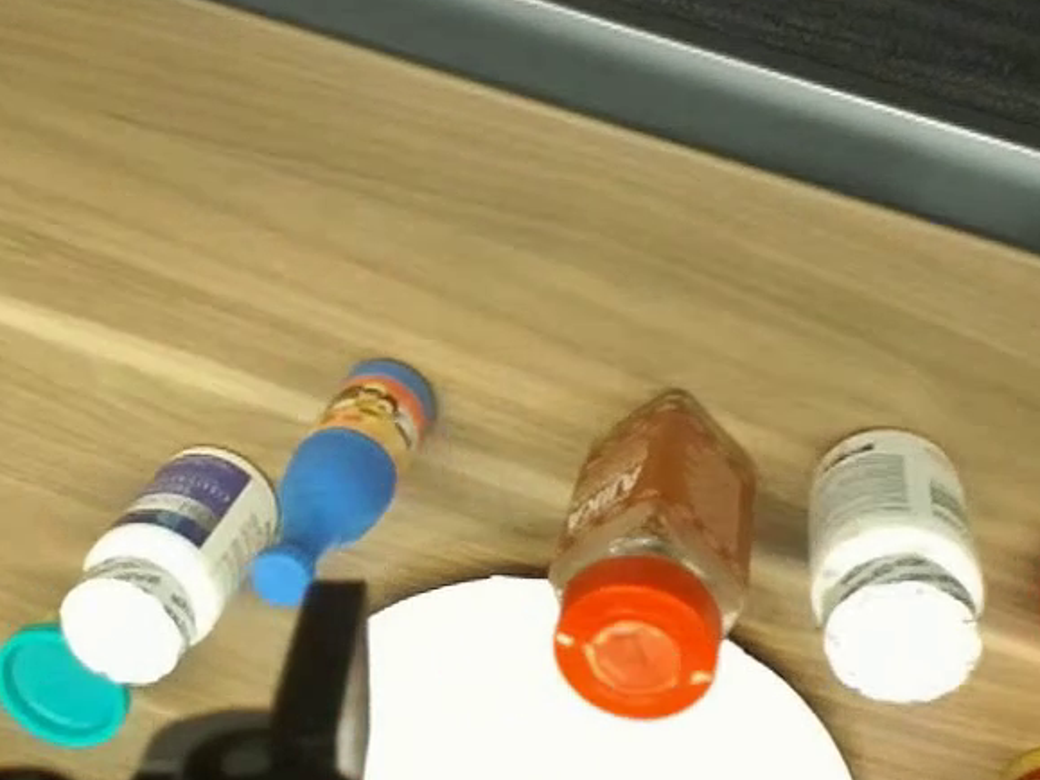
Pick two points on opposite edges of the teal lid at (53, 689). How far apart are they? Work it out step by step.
Physical span ≈ 5.0 cm
Opposite edges: (3, 644), (108, 738)
Apparent span = √((108 - 3)² + (738 - 644)²) = 141 px
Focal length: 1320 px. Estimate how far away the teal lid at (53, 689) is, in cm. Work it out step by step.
Distance from the camera = focal length × physical span / apparent span = 1320 × 5.0 / 141 = 46.8 cm
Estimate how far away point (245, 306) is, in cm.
44.1
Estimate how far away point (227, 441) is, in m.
0.468
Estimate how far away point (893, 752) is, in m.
0.467
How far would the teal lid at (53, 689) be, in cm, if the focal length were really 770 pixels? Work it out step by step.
Distance from the camera = focal length × physical span / apparent span = 770 × 5.0 / 141 = 27.3 cm
